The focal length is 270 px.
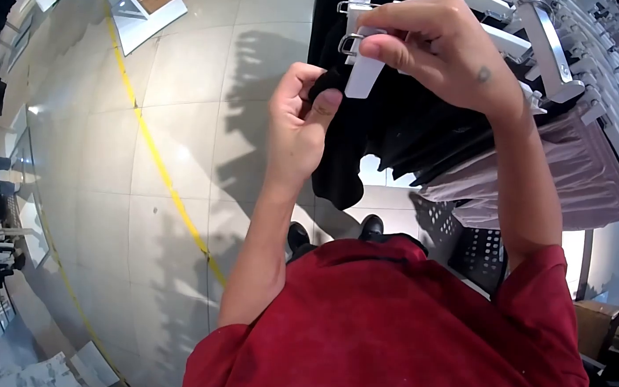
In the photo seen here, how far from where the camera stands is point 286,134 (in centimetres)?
23.5

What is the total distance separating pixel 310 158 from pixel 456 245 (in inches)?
60.03

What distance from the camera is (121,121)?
5.011 feet

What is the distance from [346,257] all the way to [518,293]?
31.3 centimetres

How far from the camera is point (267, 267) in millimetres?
313

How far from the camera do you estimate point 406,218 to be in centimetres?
146.6

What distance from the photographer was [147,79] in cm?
154.1

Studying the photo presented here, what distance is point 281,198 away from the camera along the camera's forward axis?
27.3 cm

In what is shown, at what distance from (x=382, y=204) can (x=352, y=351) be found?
1275 millimetres

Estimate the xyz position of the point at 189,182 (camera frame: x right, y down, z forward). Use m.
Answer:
(-0.716, -0.066, 1.504)

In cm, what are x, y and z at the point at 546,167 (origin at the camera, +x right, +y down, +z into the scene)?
(23.3, -2.4, 18.8)

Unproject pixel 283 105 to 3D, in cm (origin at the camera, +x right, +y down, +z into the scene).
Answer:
(-2.2, -7.6, 22.5)

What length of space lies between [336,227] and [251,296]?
1.158 metres

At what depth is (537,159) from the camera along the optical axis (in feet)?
0.568

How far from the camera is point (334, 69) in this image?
19.3 cm

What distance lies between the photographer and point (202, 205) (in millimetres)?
1512

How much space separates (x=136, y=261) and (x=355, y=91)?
1.817 meters

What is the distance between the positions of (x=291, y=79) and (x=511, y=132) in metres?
0.187
